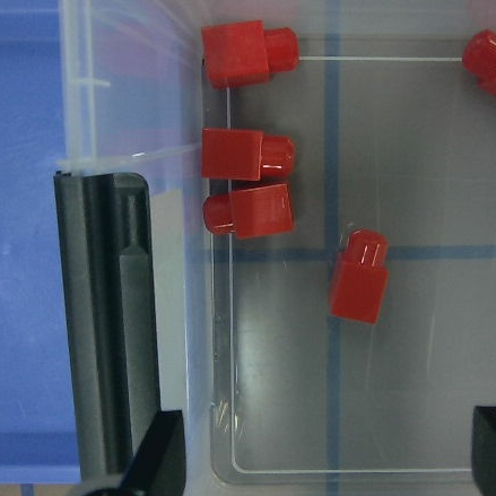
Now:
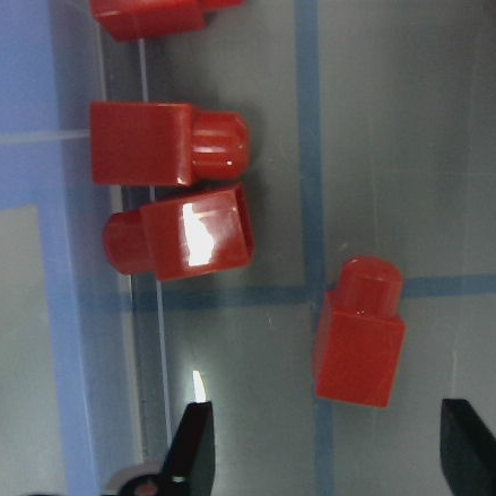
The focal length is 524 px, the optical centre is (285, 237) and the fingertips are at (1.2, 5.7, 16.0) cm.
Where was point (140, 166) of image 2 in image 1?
[230, 167]
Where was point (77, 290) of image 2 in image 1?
[184, 246]
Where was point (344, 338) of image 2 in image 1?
[349, 278]
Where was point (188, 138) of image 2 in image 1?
[259, 152]
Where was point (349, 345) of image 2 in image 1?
[353, 283]
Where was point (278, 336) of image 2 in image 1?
[306, 280]
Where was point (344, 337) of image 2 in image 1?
[349, 278]
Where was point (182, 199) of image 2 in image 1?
[255, 188]
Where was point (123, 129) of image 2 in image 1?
[221, 146]
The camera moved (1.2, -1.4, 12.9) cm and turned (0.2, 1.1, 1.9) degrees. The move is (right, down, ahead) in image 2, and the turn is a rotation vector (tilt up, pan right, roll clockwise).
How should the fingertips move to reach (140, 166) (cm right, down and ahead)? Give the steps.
Match in image 1: (230, 167)
Lens distortion: small
With the camera's turn undone = (230, 167) rotated by (-0.2, -1.1, -1.9) degrees = (218, 171)
Disparity in x = 218 - 140 = 78 px
Pixels from centre = 218 - 285 = -67 px
Depth = (focal length * move right - pixels from centre * move ahead) / disparity = (524 * 1.2 - (-67) * 12.9) / 78 = (628.8 - (-864.3)) / 78 = 1493.1 / 78 = 19.1 cm
Right of the camera = (x - centre x) * depth / focal length = (140 - 285) * 19.1 / 524 = -5.3 cm
Down from the camera = (y - centre y) * depth / focal length = (166 - 237) * 19.1 / 524 = -2.6 cm
Offset = (right, down, depth) - fingertips = (-5.3, -2.6, 19.1) - (1.2, 5.7, 16.0) = (-6.5, -8.3, 3.1) cm
If I closed now, would that point be between the fingertips? no
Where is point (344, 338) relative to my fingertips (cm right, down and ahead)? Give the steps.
Match in image 1: (349, 278)
Lens distortion: small
With the camera's turn undone = (349, 278) rotated by (-0.2, -1.1, -1.9) degrees = (340, 278)
Disparity in y = 278 - 338 = -60 px
Pixels from centre = 278 - 237 = 41 px
Depth = (focal length * move down - pixels from centre * move ahead) / disparity = (524 * (-1.4) - 41 * 12.9) / (-60) = (-733.6 - 528.9) / (-60) = -1262.5 / (-60) = 21.0 cm
Right of the camera = (x - centre x) * depth / focal length = (344 - 285) * 21.0 / 524 = 2.4 cm
Down from the camera = (y - centre y) * depth / focal length = (338 - 237) * 21.0 / 524 = 4.0 cm
Offset = (right, down, depth) - fingertips = (2.4, 4.0, 21.0) - (1.2, 5.7, 16.0) = (1.2, -1.7, 5.0) cm
If I closed now, would that point be between the fingertips? no
